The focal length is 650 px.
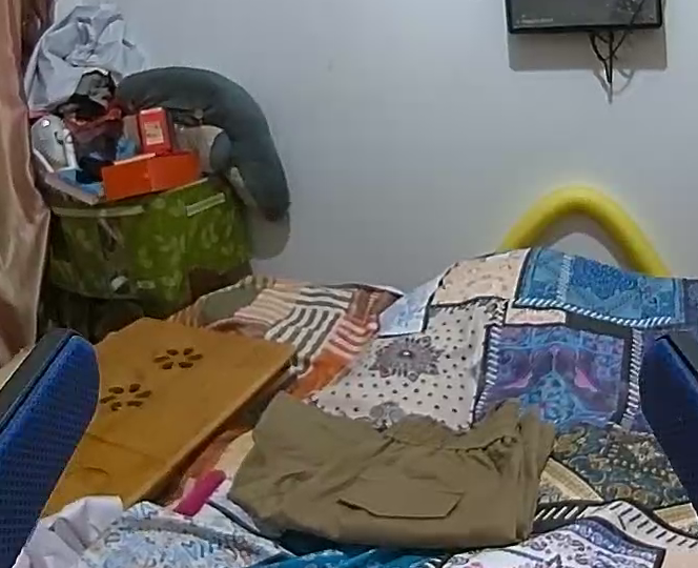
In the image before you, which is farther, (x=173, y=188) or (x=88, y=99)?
(x=88, y=99)

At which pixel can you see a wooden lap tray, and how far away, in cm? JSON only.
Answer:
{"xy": [165, 393], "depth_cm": 92.1}

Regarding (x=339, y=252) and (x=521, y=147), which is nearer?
(x=521, y=147)

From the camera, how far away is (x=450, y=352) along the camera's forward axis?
0.888 metres

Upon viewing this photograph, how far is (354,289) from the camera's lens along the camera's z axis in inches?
51.06

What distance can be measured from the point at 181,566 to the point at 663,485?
433 millimetres

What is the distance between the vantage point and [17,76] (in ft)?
5.817

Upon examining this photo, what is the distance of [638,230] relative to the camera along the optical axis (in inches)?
62.39

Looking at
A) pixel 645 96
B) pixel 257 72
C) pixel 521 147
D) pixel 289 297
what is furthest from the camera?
pixel 257 72

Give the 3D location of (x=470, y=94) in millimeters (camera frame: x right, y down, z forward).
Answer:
(325, -501, 1657)

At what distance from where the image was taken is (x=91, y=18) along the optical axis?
1956mm

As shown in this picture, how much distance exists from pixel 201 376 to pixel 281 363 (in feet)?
0.412

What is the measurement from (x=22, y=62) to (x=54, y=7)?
0.265 metres

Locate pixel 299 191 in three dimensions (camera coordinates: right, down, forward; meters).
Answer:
(-0.153, -0.278, 1.960)

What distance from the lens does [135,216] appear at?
65.40 inches

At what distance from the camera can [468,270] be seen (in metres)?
1.035

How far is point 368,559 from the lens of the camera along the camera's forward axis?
54.3cm

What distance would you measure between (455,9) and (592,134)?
491 millimetres
